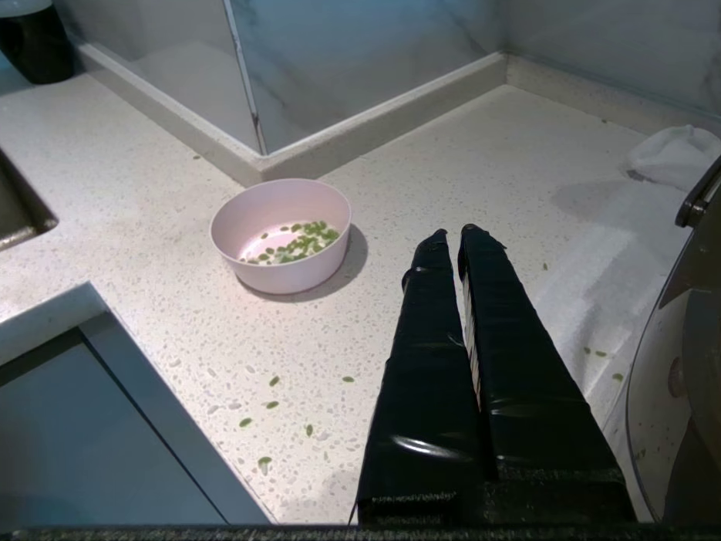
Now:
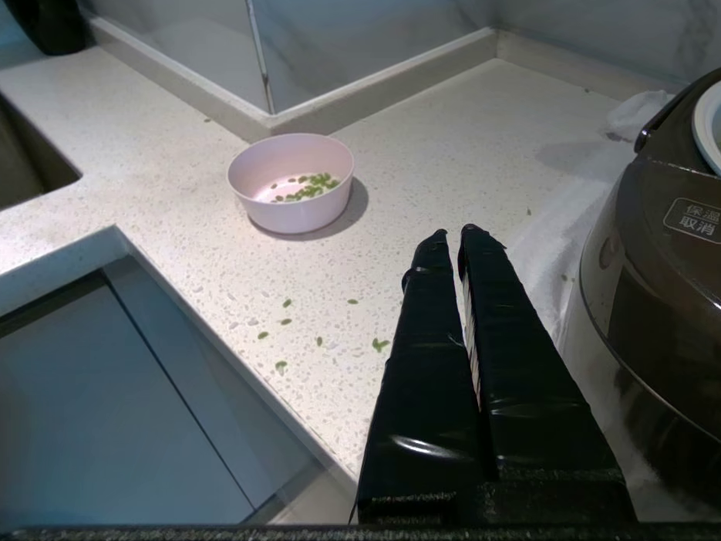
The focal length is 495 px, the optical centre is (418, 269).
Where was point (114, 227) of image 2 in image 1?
[88, 284]
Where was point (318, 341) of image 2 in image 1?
[307, 430]
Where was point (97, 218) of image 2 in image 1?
[70, 273]
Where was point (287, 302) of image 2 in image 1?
[274, 380]
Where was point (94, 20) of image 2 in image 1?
[82, 46]
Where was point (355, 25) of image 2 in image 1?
[354, 57]
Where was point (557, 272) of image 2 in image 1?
[580, 345]
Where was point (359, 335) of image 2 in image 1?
[355, 422]
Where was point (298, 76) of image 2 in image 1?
[291, 113]
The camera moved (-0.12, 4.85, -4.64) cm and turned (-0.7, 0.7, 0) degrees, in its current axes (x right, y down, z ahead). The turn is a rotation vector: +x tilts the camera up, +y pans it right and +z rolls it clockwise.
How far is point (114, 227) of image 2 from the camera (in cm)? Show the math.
In image 1: (88, 284)
Lens distortion: small
Without the rotation = (88, 284) rotated by (0.7, -0.7, 0) degrees = (79, 278)
Parallax in y = 278 - 227 = 51 px
Pixels from centre = 278 - 269 = 9 px
Depth = (focal length · move down - pixels from centre · move ahead) / parallax = (495 · 4.85 - 9 · (-4.64)) / 51 = (2400.75 - (-41.76)) / 51 = 2442.51 / 51 = 47.9 cm
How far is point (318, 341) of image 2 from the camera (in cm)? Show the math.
In image 1: (307, 430)
Lens distortion: small
Without the rotation = (307, 430) rotated by (0.7, -0.7, 0) degrees = (301, 424)
Parallax in y = 424 - 341 = 83 px
Pixels from centre = 424 - 269 = 155 px
Depth = (focal length · move down - pixels from centre · move ahead) / parallax = (495 · 4.85 - 155 · (-4.64)) / 83 = (2400.75 - (-719.2)) / 83 = 3119.95 / 83 = 37.6 cm
